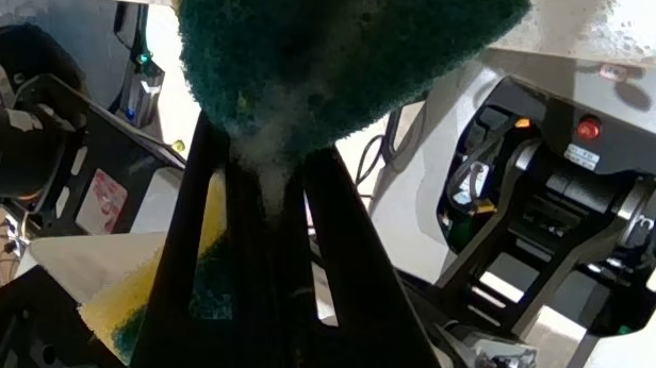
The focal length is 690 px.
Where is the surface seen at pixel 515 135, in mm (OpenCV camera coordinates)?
(270, -74, 1087)

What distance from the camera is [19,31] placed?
2.242 meters

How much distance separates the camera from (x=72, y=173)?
0.635m

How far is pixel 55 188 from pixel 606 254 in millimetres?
797

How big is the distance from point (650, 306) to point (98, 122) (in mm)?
814

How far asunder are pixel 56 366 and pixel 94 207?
1.188 ft

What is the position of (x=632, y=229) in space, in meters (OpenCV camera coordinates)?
(0.418, 0.061, 1.069)

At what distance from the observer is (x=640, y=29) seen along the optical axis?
0.294 metres

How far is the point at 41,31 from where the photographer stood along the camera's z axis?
7.184 ft

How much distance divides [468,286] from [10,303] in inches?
31.58

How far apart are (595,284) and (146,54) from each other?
127.2cm

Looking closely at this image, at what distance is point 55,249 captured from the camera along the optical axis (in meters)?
0.339

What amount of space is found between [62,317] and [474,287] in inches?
31.29

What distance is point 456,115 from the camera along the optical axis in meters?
1.101

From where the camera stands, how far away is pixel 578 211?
106.4 centimetres

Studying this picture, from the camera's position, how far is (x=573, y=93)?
96.9 cm

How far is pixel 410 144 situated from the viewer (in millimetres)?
1171

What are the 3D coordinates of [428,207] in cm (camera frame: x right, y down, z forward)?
(15.8, 3.8, 119.4)
